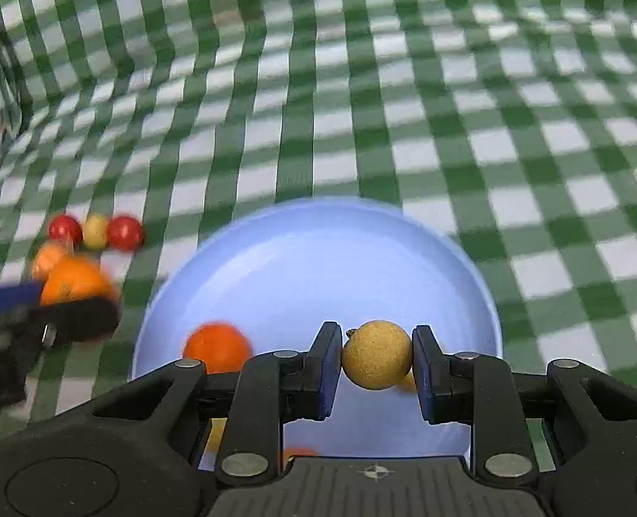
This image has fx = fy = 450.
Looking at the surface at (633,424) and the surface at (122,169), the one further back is the surface at (122,169).
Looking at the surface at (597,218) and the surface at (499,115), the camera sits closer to the surface at (597,218).
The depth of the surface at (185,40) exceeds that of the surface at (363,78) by 4 inches.
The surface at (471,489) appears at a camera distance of 2 inches.
